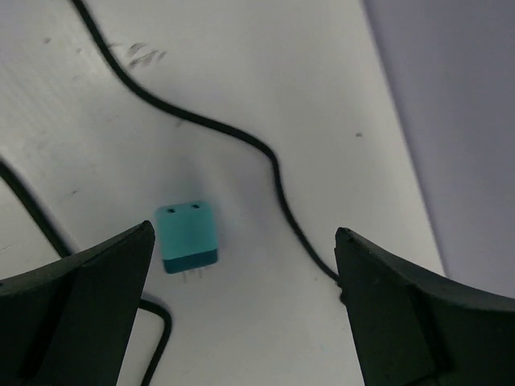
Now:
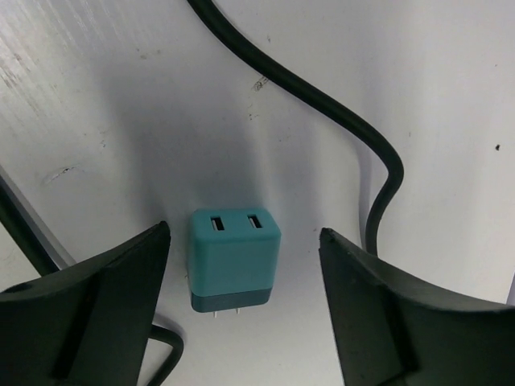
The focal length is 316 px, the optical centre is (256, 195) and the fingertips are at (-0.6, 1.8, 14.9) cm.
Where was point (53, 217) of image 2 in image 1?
[69, 223]
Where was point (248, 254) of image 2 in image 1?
[192, 224]
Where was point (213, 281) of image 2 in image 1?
[174, 248]
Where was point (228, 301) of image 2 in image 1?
[189, 262]
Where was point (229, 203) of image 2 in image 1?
[179, 200]
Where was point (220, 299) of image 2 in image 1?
[182, 261]
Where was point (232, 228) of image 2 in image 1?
[179, 210]
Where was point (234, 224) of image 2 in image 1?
[181, 209]
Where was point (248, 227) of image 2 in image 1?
[189, 208]
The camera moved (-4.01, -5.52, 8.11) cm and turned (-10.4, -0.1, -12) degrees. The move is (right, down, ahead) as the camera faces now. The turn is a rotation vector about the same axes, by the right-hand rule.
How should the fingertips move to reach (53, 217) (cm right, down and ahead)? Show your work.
Match in image 1: (69, 223)
Lens distortion: small
With the camera's turn undone = (69, 223) rotated by (10.4, 0.1, 12) degrees = (72, 126)
Shift in y = 126 - 217 = -91 px
Pixels from centre = 126 - 195 = -69 px
Depth = (focal length * move down - pixels from centre * move ahead) / shift = (316 * (-5.52) - (-69) * 8.11) / (-91) = (-1744.32 - (-559.59)) / (-91) = -1184.73 / (-91) = 13.0 cm
Right of the camera = (x - centre x) * depth / focal length = (53 - 256) * 13.0 / 316 = -8.4 cm
Down from the camera = (y - centre y) * depth / focal length = (217 - 195) * 13.0 / 316 = 0.9 cm
From the fingertips = (right, down, depth) - fingertips = (-8.4, 0.9, 13.0) - (-0.6, 1.8, 14.9) = (-7.8, -0.9, -1.9) cm
Between the fingers? no
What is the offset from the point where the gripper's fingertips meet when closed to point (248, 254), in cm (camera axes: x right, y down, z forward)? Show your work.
Match in image 1: (192, 224)
Lens distortion: small
With the camera's turn undone = (192, 224) rotated by (10.4, 0.1, 12) degrees = (194, 153)
Shift in y = 153 - 254 = -101 px
Pixels from centre = 153 - 195 = -42 px
Depth = (focal length * move down - pixels from centre * move ahead) / shift = (316 * (-5.52) - (-42) * 8.11) / (-101) = (-1744.32 - (-340.62)) / (-101) = -1403.7 / (-101) = 13.9 cm
Right of the camera = (x - centre x) * depth / focal length = (248 - 256) * 13.9 / 316 = -0.4 cm
Down from the camera = (y - centre y) * depth / focal length = (254 - 195) * 13.9 / 316 = 2.6 cm
From the fingertips = (right, down, depth) - fingertips = (-0.4, 2.6, 13.9) - (-0.6, 1.8, 14.9) = (0.2, 0.8, -1.0) cm
Between the fingers? yes
